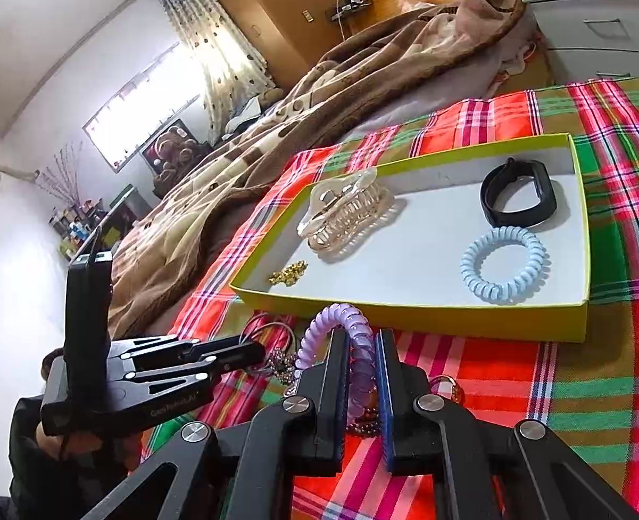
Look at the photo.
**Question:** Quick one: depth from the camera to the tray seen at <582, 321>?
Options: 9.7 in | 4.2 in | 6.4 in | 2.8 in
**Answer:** 4.2 in

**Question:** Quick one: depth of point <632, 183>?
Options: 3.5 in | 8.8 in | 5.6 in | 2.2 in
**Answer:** 5.6 in

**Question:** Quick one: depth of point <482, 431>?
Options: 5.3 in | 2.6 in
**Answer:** 2.6 in

